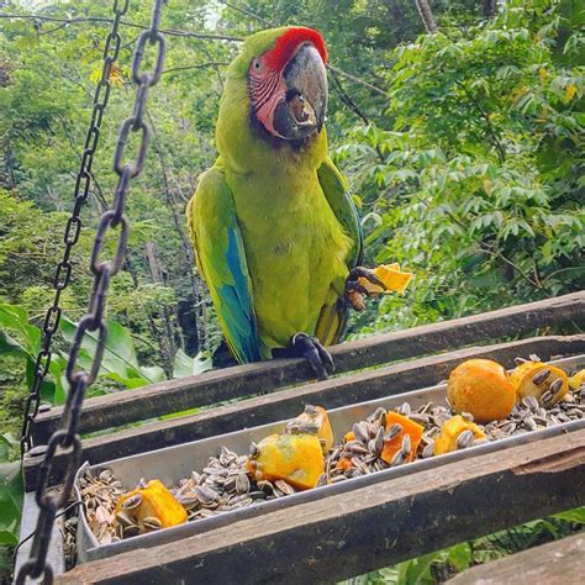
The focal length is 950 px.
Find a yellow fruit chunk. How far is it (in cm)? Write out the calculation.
Pixel: (289, 459)
Edges: (248, 459), (323, 460)
Size in the image = √((323 − 248)² + (460 − 459)²) = 75 px
Actual size ≈ 7.5 cm
Distance from the camera = focal length × actual size / size in the image = 950 × 7.5 / 75 = 95.0 cm
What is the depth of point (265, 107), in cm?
130.2
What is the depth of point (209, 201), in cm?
135.6
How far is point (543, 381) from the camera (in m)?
1.072
